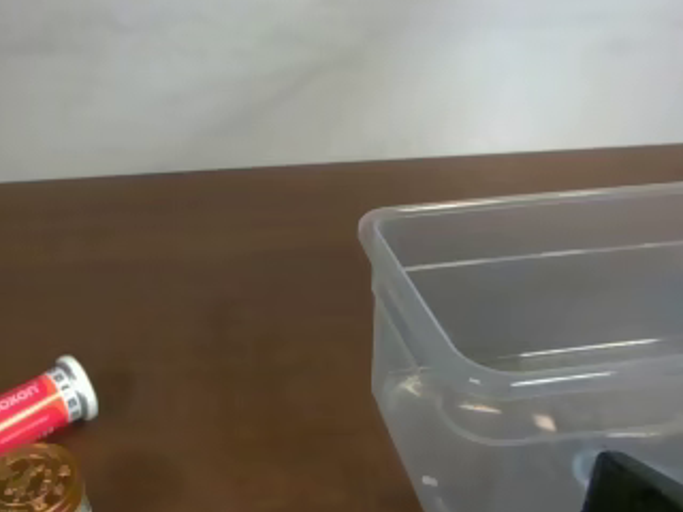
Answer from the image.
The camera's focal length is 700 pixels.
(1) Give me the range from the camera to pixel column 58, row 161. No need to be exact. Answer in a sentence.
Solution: The camera is separated from pixel column 58, row 161 by 58 cm.
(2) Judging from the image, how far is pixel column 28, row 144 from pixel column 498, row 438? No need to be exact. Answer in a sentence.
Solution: The 3D distance between pixel column 28, row 144 and pixel column 498, row 438 comes to 48 cm.
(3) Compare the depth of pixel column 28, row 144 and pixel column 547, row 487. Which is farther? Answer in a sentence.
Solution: Of pixel column 28, row 144 and pixel column 547, row 487, the camera is farther from pixel column 28, row 144.
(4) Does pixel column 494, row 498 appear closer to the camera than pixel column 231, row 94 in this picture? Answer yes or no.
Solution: Yes.
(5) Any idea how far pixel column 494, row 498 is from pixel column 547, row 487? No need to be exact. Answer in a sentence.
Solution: The distance of pixel column 494, row 498 from pixel column 547, row 487 is about 2 cm.
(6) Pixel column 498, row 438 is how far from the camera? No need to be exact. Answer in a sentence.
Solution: The z-distance from the camera to pixel column 498, row 438 is 24 cm.
